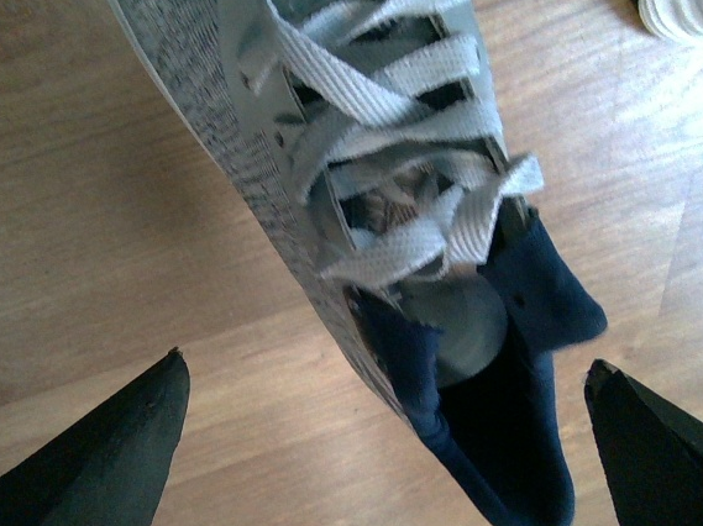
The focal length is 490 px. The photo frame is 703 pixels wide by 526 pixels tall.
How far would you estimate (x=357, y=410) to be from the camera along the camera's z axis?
308 millimetres

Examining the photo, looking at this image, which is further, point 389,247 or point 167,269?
point 167,269

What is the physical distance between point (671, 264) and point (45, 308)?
0.34m

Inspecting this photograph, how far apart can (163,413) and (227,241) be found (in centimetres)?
13.8

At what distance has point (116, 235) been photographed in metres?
0.20

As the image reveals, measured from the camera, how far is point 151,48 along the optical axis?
4.90 inches

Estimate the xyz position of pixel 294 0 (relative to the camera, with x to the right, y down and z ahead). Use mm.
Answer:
(-11, -51, 95)

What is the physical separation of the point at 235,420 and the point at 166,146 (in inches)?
6.56

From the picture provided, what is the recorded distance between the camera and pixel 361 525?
38.5 centimetres

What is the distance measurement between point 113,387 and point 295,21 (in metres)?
0.22

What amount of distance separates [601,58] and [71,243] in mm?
238

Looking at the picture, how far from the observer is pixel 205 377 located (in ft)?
0.85

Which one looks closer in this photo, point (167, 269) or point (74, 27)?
point (74, 27)

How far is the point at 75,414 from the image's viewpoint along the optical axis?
249 mm

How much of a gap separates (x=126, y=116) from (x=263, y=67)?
10.4 cm

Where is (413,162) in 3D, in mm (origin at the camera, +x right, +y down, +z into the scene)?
(13, -21, 104)

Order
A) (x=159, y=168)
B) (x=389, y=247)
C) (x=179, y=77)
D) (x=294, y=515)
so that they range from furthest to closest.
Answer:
(x=294, y=515), (x=159, y=168), (x=179, y=77), (x=389, y=247)

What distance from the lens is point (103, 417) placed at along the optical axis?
75 mm

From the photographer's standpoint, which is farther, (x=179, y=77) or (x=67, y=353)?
(x=67, y=353)

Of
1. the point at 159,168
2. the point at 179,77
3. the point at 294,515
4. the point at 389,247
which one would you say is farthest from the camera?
the point at 294,515

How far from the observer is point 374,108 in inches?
3.64

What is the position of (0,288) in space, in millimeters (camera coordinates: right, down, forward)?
(-147, 11, 201)

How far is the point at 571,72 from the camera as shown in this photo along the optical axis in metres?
0.21
